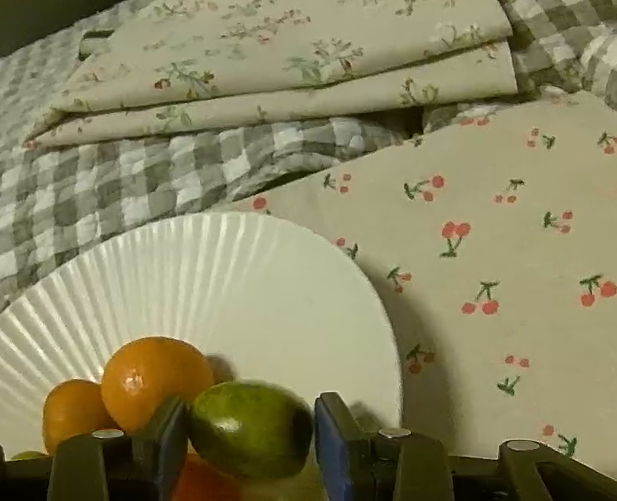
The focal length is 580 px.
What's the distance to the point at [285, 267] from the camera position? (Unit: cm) 22.2 cm
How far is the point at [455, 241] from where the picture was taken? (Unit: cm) 23.3 cm
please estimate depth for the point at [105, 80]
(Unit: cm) 36.1 cm
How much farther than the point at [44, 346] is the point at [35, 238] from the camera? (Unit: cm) 6.6 cm
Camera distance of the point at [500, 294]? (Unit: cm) 20.5 cm
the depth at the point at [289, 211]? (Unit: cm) 26.9 cm
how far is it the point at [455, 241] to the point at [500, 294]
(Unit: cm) 3.5 cm
